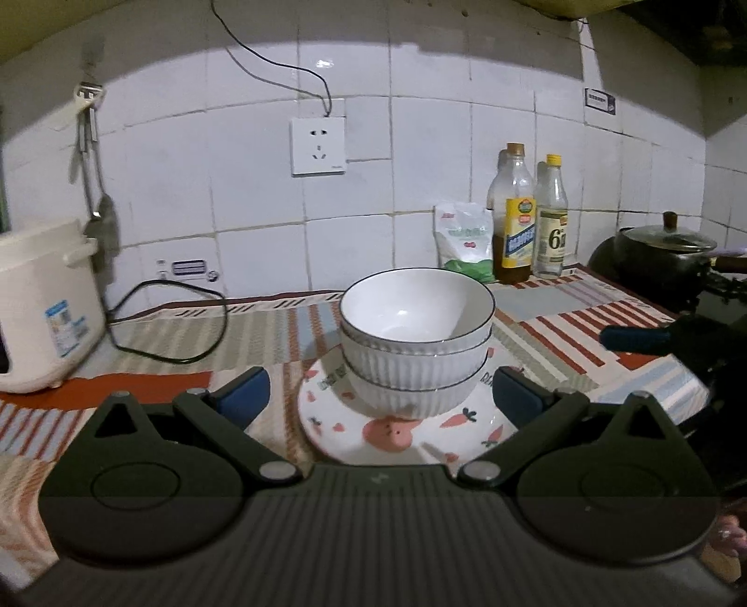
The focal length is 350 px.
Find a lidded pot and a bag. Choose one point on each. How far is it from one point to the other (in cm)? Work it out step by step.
Lidded pot: pixel (662, 252), depth ≈ 51.7 cm
Bag: pixel (464, 243), depth ≈ 61.0 cm
Gap in the image plane ≈ 41.2 cm
Depth gap = 61.0 - 51.7 = 9.3 cm
Total distance = sqrt(gap in the image plane^2 + depth gap^2) = sqrt(41.2^2 + 9.3^2) = 42.2 cm
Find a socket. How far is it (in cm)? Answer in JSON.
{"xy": [319, 145], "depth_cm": 51.9}
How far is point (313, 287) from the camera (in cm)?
60.8
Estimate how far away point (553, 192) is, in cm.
60.5
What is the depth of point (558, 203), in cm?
60.3
